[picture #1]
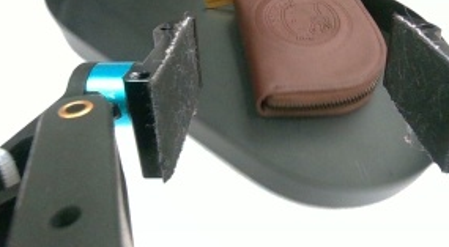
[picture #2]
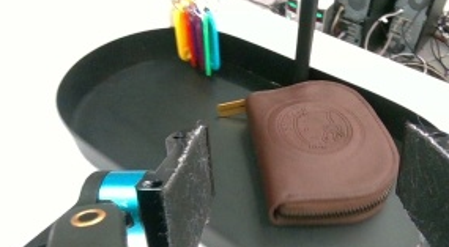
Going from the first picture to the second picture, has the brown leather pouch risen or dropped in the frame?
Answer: dropped
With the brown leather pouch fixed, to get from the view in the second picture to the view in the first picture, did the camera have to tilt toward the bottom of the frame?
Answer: yes
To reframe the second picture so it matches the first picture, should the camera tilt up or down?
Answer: down
